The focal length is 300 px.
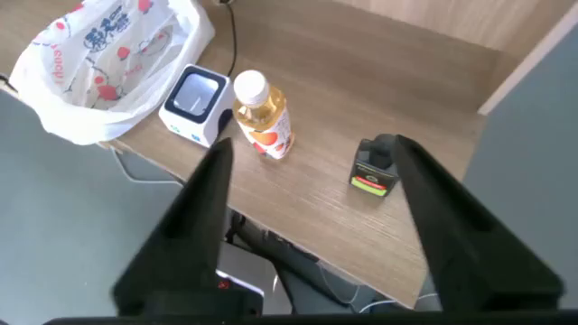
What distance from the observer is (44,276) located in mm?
1168

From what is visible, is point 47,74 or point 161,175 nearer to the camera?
point 47,74

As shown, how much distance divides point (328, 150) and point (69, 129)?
46.0 centimetres

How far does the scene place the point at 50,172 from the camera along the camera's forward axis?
1.36m

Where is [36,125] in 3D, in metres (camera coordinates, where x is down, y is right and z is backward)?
(-0.172, -1.264, -1.487)

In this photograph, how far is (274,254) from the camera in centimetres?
110.3

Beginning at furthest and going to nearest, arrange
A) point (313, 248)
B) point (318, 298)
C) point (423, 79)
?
point (318, 298) → point (423, 79) → point (313, 248)

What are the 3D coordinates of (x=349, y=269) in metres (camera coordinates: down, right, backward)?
(0.156, 0.089, -0.421)

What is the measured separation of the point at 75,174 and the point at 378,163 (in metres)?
1.46

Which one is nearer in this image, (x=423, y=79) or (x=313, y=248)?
(x=313, y=248)

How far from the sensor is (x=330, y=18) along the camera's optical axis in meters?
0.63

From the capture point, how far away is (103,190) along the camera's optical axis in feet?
4.26

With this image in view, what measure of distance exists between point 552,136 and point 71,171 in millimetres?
2064

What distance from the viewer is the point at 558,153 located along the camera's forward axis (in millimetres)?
1153

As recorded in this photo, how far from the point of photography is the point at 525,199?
1.10 metres

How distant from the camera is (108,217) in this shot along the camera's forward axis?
1243mm

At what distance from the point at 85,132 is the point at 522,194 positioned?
1388 mm

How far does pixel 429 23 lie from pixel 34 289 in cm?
158.4

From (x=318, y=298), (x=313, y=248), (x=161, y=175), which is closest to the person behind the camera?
(x=313, y=248)

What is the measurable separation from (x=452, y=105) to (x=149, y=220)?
1.16 m

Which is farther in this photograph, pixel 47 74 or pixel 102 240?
pixel 102 240

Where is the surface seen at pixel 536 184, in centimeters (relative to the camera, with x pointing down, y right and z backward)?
(9.4, 94.8, -111.9)

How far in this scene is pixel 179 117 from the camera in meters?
0.49
